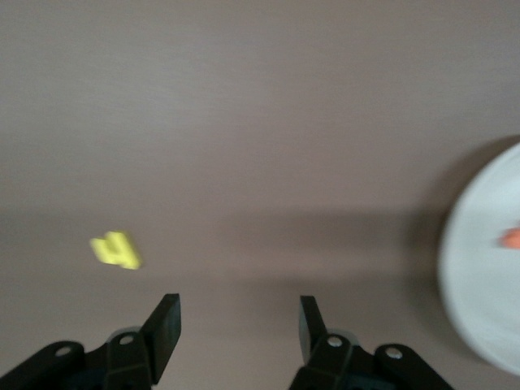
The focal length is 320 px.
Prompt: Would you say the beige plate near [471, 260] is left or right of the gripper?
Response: Right

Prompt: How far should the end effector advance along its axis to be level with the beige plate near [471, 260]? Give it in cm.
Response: 8.7 cm

